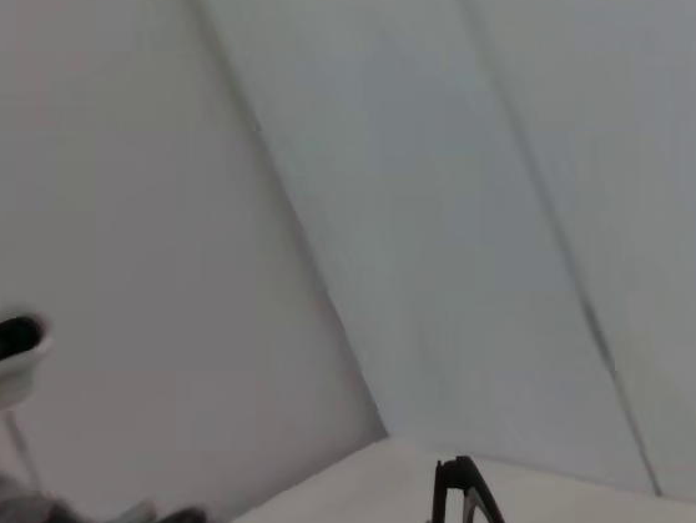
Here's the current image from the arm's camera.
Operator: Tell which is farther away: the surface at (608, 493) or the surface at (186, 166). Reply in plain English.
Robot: Probably the surface at (186, 166).
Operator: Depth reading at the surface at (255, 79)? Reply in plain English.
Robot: 0.786m, roughly.
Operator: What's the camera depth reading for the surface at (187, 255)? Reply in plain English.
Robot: It's about 0.793m away.
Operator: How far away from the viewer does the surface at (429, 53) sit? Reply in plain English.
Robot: Looks like 0.544m.
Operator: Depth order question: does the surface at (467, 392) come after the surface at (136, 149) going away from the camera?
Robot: no
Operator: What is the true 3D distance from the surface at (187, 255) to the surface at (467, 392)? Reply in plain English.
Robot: Looks like 0.327m.
